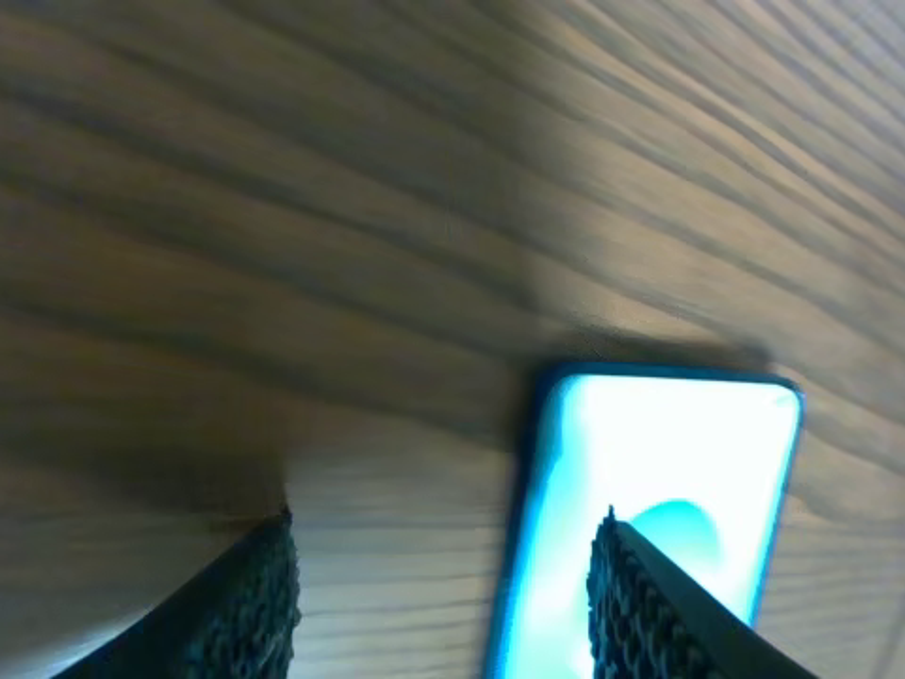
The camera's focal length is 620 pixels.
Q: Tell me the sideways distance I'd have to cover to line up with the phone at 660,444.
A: It comes to 44 mm to the right.
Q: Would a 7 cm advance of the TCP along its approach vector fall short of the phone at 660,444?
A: No.
